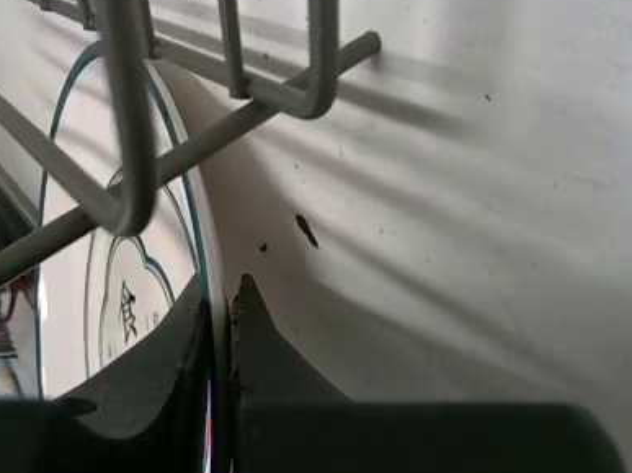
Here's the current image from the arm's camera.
**Question:** Camera-to-point column 338, row 377 range?
**Answer:** 0.145 m.

**Question:** How far is point column 626, row 56 from where the picture was taken?
**Answer:** 0.071 m.

**Question:** I'd like the distance from the camera to point column 449, row 323.
**Answer:** 0.109 m.

**Question:** What is the direct line distance between point column 626, row 56 and point column 301, row 248?
**Answer:** 0.080 m.

**Question:** How far apart are point column 449, row 323 and point column 35, row 26 in real space, point to point?
**Answer:** 0.220 m.

**Question:** Which one is farther, camera-wise: point column 301, row 248 or point column 35, row 26?
**Answer:** Point column 35, row 26.

**Question:** How far does point column 214, row 8 lie from the point of view of this shot?
**Answer:** 0.135 m.

